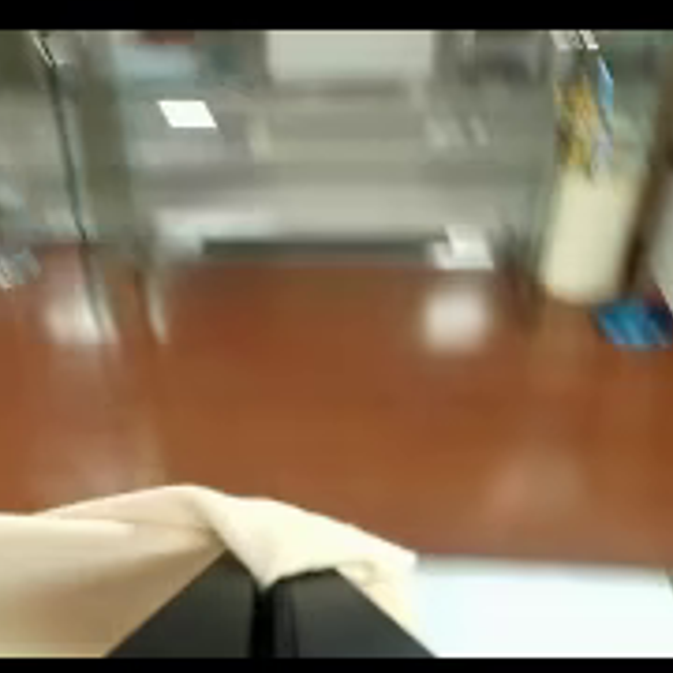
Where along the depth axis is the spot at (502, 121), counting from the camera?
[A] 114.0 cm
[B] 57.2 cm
A
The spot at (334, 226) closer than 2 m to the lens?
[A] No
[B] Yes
B
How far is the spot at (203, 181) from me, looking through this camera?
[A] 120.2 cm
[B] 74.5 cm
A
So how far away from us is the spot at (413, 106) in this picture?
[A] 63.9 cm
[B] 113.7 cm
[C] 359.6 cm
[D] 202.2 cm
B
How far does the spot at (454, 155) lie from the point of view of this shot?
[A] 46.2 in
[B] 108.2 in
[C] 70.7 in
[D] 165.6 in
A
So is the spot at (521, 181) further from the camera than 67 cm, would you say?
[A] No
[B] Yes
B
